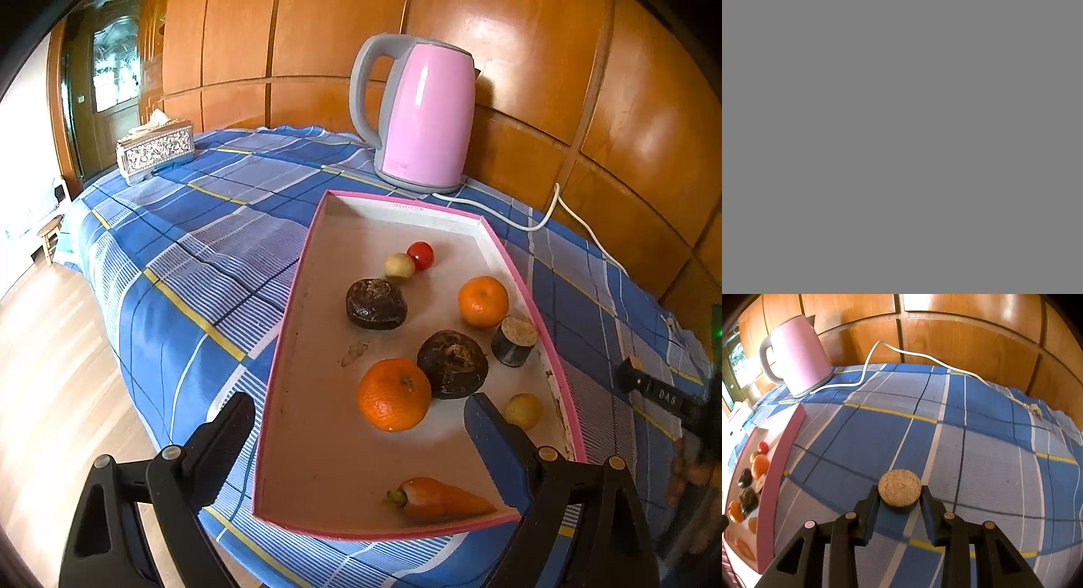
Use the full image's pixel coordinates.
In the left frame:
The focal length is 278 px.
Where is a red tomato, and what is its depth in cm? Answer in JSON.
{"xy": [421, 255], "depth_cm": 23.9}
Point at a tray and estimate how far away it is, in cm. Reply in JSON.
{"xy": [289, 316], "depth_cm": 16.7}
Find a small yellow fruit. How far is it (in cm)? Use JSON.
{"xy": [523, 411], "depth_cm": 14.3}
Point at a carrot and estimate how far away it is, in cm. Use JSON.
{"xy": [440, 497], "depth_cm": 11.0}
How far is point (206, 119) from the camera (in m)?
0.730
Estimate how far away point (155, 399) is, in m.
0.195
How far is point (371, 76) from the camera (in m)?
0.446
